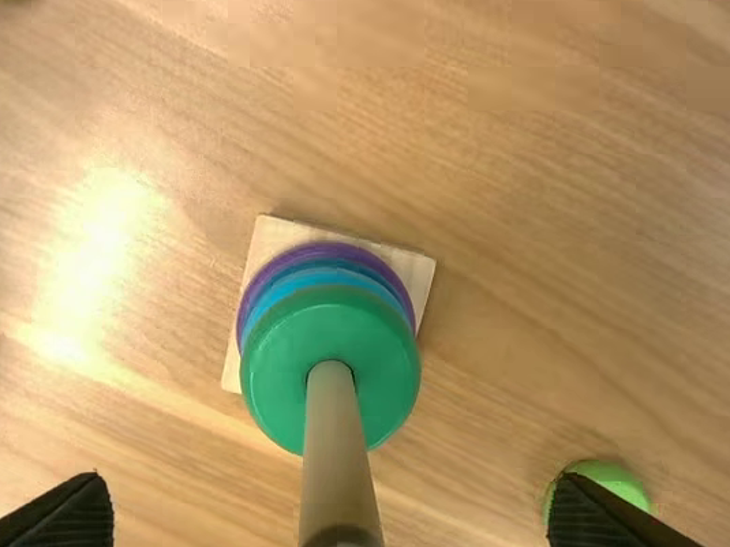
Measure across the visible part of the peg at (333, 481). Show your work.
Real size ~ 1.4 cm
Edges: (302, 481), (371, 481)
Size in the image = 371 - 302 = 69 px
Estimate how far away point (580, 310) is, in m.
0.264
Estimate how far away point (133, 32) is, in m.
0.234
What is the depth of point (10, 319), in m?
0.260
